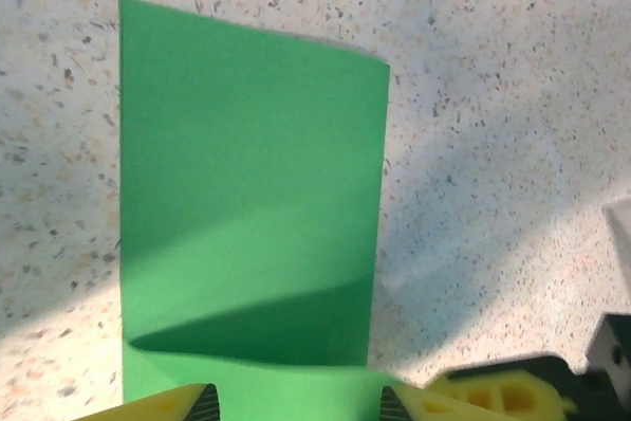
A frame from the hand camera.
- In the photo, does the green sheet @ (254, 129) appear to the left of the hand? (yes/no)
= Yes
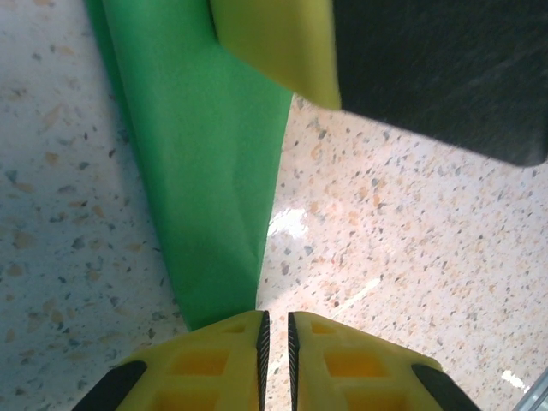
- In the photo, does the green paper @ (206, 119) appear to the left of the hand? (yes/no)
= Yes
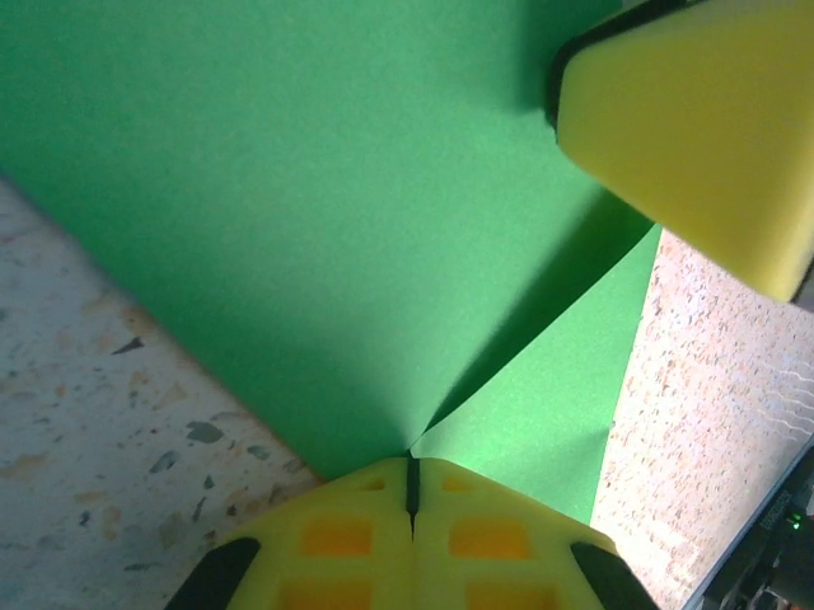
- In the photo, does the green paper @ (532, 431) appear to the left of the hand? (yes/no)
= No
